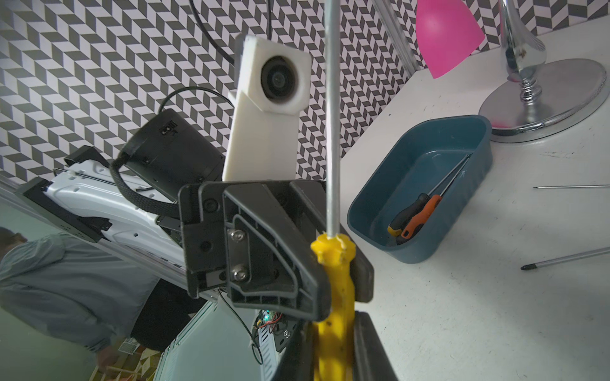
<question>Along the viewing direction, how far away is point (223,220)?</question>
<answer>Depth: 131 millimeters.</answer>
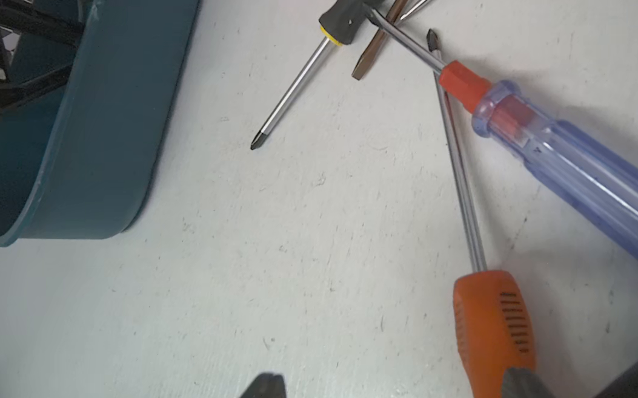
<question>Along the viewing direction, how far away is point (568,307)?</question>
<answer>Depth: 115 millimeters.</answer>
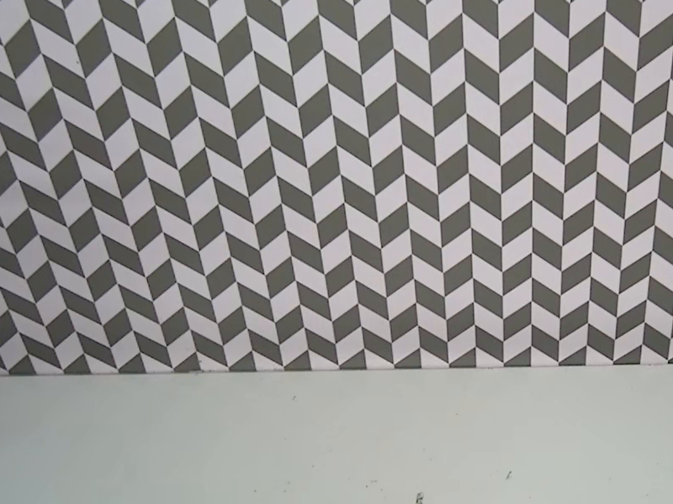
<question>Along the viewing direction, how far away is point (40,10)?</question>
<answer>Depth: 503 millimeters.</answer>
